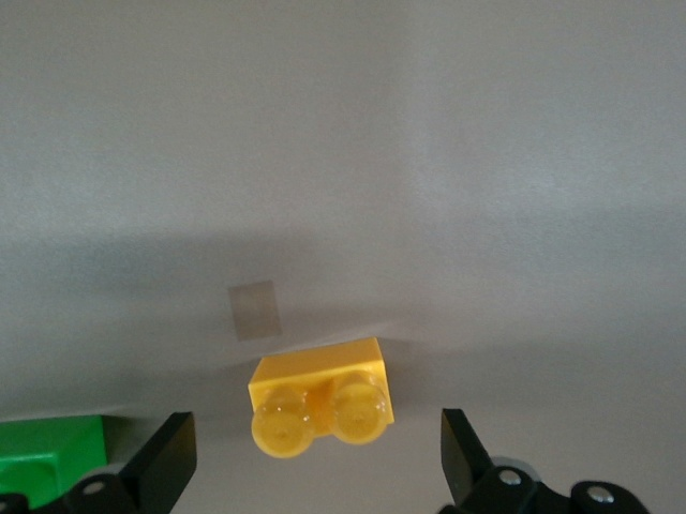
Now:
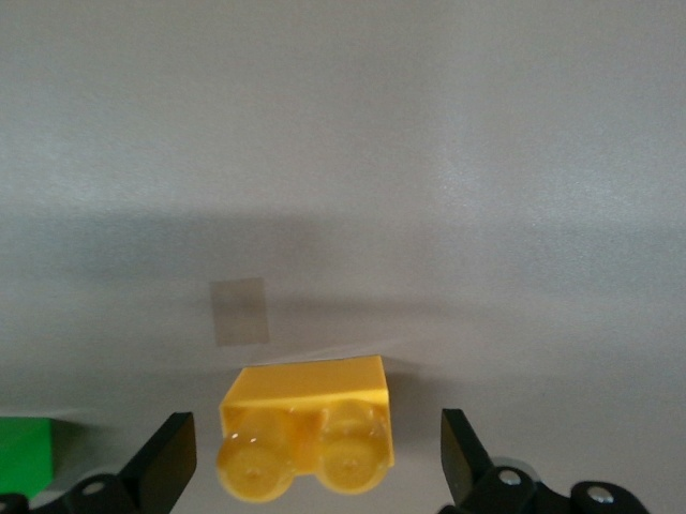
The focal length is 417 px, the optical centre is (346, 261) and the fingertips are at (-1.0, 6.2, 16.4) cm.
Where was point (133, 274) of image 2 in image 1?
[162, 286]
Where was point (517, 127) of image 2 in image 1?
[472, 138]
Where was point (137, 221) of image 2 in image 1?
[162, 241]
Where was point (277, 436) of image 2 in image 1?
[297, 403]
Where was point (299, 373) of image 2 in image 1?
[309, 356]
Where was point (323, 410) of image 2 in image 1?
[332, 380]
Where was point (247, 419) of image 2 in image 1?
[271, 394]
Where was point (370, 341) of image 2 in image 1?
[366, 325]
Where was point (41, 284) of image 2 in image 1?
[85, 301]
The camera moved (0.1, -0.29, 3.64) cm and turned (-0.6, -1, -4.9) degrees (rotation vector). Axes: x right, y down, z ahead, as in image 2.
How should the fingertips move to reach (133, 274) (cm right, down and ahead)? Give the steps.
Same point in image 1: (162, 286)
Lens distortion: small
Without the rotation = (162, 286) rotated by (0.6, 1, 4.9) degrees = (169, 266)
Shift in x = 169 - 133 = 36 px
Pixels from centre = 169 - 346 = -177 px
Depth = (focal length × move right - pixels from centre × move ahead) / shift = (417 × 0.1 - (-177) × 3.64) / 36 = (41.7 - (-644.28)) / 36 = 685.98 / 36 = 19.1 cm
Right of the camera = (x - centre x) × depth / focal length = (133 - 346) × 19.1 / 417 = -9.8 cm
Down from the camera = (y - centre y) × depth / focal length = (274 - 261) × 19.1 / 417 = 0.6 cm
From the fingertips = (right, down, depth) - fingertips = (-9.8, 0.6, 19.1) - (-1.0, 6.2, 16.4) = (-8.8, -5.6, 2.7) cm
If I closed now, would that point be between the fingertips? no
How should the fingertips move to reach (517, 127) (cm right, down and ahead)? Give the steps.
Same point in image 1: (472, 138)
Lens distortion: small
Without the rotation = (472, 138) rotated by (0.6, 1, 4.9) degrees = (491, 144)
Shift in x = 491 - 517 = -26 px
Pixels from centre = 491 - 346 = 145 px
Depth = (focal length × move right - pixels from centre × move ahead) / shift = (417 × 0.1 - 145 × 3.64) / (-26) = (41.7 - 527.8) / (-26) = -486.1 / (-26) = 18.7 cm
Right of the camera = (x - centre x) × depth / focal length = (517 - 346) × 18.7 / 417 = 7.7 cm
Down from the camera = (y - centre y) × depth / focal length = (127 - 261) × 18.7 / 417 = -6.0 cm
From the fingertips = (right, down, depth) - fingertips = (7.7, -6.0, 18.7) - (-1.0, 6.2, 16.4) = (8.7, -12.2, 2.3) cm
If I closed now, would that point be between the fingertips? no
